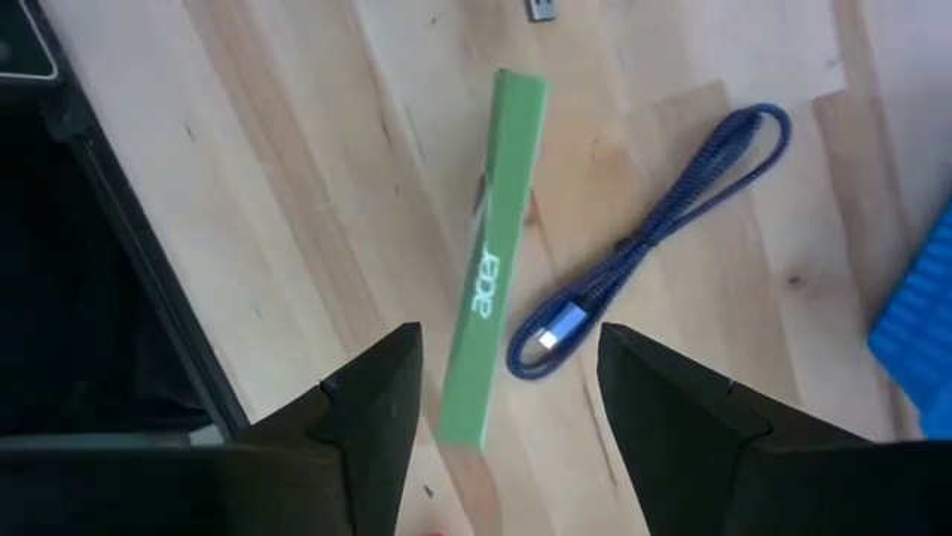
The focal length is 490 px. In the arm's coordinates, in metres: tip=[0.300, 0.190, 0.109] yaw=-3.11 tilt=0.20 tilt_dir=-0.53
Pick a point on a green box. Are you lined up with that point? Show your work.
Green box: pixel (494, 261)
Going straight down, the gripper lands at: (540, 244)
Gap right in the image ≈ -0.010 m
Gap up in the image ≈ 0.012 m (as if seen from straight overhead; perspective puts the point's pixel below the landing spot)
Image right, in the arm's axes = (cos(yaw), sin(yaw)) = (cos(-3.11), sin(-3.11)) = (-1.000, -0.032)
Image up, in the arm's axes = (-sin(yaw), cos(yaw)) = (0.032, -1.000)
Move = gap right × image right + gap up × image up = -0.010 × (-1.000, -0.032) + 0.012 × (0.032, -1.000) = (0.010, -0.012) m
Goal = tip + move = (0.300, 0.190) + (0.010, -0.012) = (0.310, 0.178) m
Distance to move = √(0.010² + (-0.012)²) = 0.016 m
Lined up (within 0.02 m)? 0.016 < 0.02, so yes
